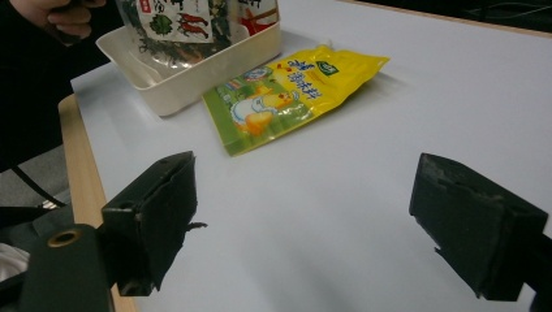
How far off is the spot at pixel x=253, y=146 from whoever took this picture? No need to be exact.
Approx. 12 inches
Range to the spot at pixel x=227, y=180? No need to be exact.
Approx. 11 inches
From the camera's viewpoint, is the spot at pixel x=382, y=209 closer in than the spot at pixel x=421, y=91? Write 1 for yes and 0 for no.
1
